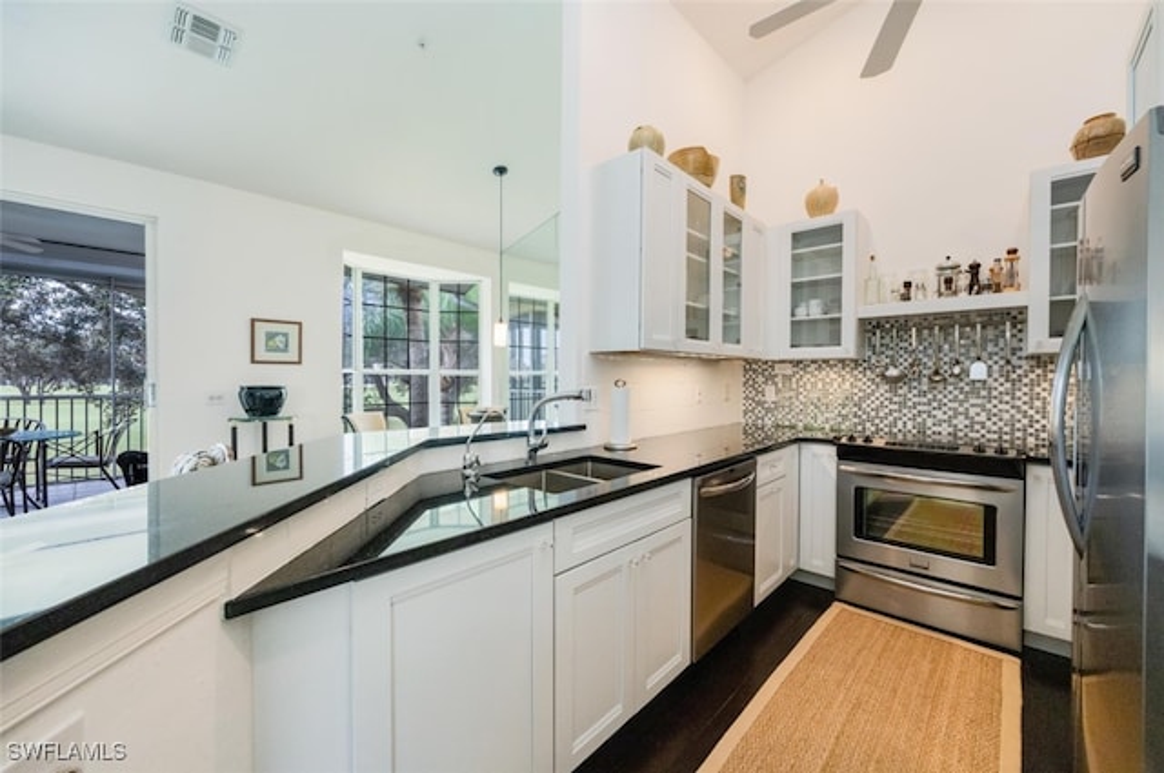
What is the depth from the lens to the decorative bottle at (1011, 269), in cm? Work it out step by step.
Opposite edges: (1011, 247), (1011, 291)
True size across the line of sight ≈ 24.2 cm
Apparent size = 291 − 247 = 44 px
Focal length ≈ 460 px
Depth = focal length × true size ÷ apparent size = 460 × 24.2 ÷ 44 = 253.0 cm
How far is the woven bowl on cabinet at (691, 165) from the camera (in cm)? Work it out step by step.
Opposite edges: (670, 153), (714, 182)
True size across the line of sight ≈ 29.4 cm
Apparent size = √((714 − 670)² + (182 − 153)²) = 53 px
Depth = focal length × true size ÷ apparent size = 460 × 29.4 ÷ 53 = 255.2 cm
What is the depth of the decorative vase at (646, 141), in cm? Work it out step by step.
Opposite edges: (628, 143), (665, 143)
True size across the line of sight ≈ 19.0 cm
Apparent size = 665 − 628 = 37 px
Depth = focal length × true size ÷ apparent size = 460 × 19.0 ÷ 37 = 236.2 cm
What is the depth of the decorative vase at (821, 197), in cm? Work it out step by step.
Opposite edges: (820, 180), (820, 217)
True size across the line of sight ≈ 25.1 cm
Apparent size = 217 − 180 = 37 px
Depth = focal length × true size ÷ apparent size = 460 × 25.1 ÷ 37 = 312.1 cm
